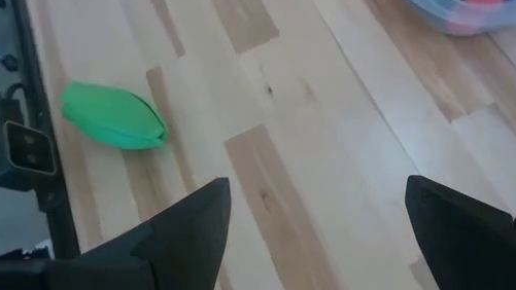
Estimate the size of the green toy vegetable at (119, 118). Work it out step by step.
True size ~ 8.8 cm
Opposite edges: (62, 99), (167, 134)
Size in the image = sqrt((167 - 62)**2 + (134 - 99)**2) = 111 px
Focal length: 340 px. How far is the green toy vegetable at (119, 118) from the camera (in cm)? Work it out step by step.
Depth = focal length * true size / size in the image = 340 * 8.8 / 111 = 27.0 cm
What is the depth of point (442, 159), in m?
0.27
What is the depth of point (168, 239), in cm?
6.5
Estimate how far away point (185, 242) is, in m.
0.07
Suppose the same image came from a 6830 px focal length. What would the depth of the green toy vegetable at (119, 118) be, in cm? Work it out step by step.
Depth = focal length * true size / size in the image = 6830 * 8.8 / 111 = 541.5 cm
